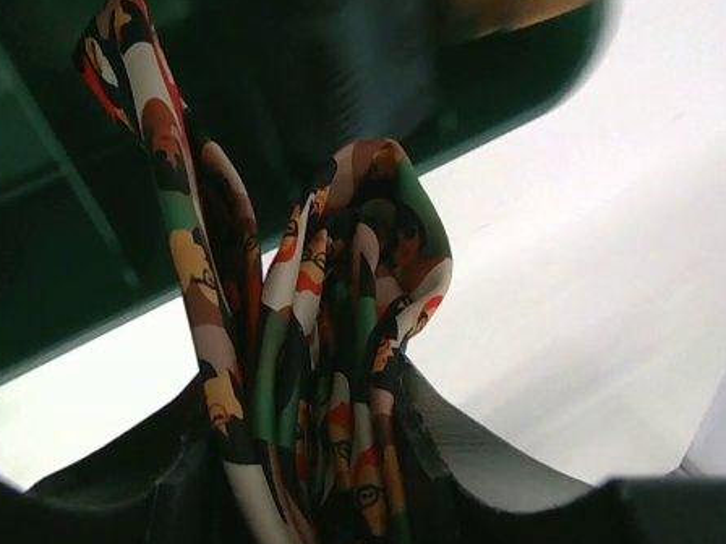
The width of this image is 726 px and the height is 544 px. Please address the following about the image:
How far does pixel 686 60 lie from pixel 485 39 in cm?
21.2

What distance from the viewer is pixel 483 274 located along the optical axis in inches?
16.50

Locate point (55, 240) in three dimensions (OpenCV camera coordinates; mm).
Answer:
(-101, -10, 201)

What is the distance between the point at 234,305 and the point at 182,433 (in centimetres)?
3.0

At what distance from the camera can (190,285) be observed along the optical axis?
0.098 meters

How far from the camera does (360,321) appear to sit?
0.374 ft

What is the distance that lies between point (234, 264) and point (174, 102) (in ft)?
0.101

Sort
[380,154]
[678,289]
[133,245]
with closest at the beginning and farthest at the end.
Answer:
[380,154] → [133,245] → [678,289]

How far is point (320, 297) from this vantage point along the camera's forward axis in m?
0.113

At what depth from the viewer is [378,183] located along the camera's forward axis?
135 mm

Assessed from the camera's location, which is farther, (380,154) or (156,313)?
(156,313)

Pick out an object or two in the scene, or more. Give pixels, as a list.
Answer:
- folded floral tie [313,373]

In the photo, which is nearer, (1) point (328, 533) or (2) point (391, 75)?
(1) point (328, 533)

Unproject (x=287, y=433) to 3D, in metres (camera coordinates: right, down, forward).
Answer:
(-0.012, 0.026, 0.100)

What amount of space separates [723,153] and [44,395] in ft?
1.563

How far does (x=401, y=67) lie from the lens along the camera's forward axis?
17.1cm

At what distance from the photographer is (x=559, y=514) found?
33 millimetres

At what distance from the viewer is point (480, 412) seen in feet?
1.796
